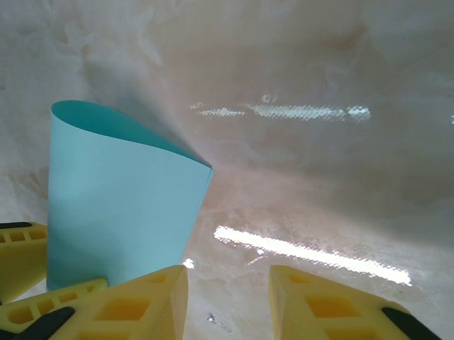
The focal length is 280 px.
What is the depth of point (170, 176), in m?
0.140
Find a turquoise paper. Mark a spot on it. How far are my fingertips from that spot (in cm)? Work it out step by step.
Where the fingertips would meet: pixel (229, 278), depth ≈ 9.3 cm
Turquoise paper: pixel (126, 191), depth ≈ 14.2 cm
Ahead = object depth - fingertip depth = 14.2 - 9.3 = 4.9 cm
Right of the fingertips ≈ -5.2 cm
Down from the fingertips ≈ -2.6 cm
Total distance = √(ahead² + right² + down²) = √(4.9² + (-5.2)² + (-2.6)²) = 7.6 cm
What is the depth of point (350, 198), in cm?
10.5
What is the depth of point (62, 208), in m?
0.147
